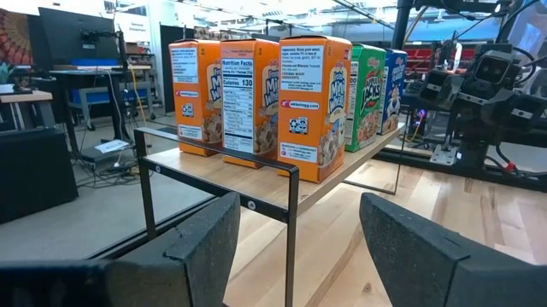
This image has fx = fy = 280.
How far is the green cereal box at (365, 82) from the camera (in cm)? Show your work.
Real size ≈ 12.1 cm
Edge pixels: (360, 147), (369, 46)
Size in the image = sqrt((369 - 360)^2 + (147 - 46)^2) = 101 px
Distance = focal length * real size / size in the image = 280 * 12.1 / 101 = 33.5 cm
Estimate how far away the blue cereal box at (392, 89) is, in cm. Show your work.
Real size ≈ 12.1 cm
Edge pixels: (387, 132), (397, 50)
Size in the image = sqrt((397 - 387)^2 + (132 - 50)^2) = 83 px
Distance = focal length * real size / size in the image = 280 * 12.1 / 83 = 40.8 cm
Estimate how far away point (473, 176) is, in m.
0.643
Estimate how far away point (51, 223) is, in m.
1.904
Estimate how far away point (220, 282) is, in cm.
8.2
